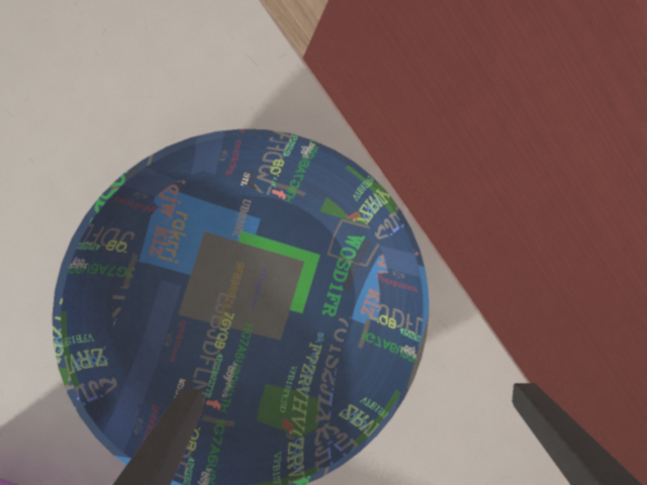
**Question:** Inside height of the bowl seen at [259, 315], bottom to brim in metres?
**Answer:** 0.031m

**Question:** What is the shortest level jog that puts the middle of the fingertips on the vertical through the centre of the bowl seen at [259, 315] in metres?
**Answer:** 0.031m

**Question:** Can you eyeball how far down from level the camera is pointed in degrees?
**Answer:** 77°

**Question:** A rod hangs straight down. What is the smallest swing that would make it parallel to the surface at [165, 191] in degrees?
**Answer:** 39°

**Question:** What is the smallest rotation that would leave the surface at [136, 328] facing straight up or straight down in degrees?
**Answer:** 41°

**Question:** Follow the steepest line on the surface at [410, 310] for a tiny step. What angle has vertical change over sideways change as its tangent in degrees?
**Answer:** 68°

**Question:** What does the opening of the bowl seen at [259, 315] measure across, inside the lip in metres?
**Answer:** 0.138m

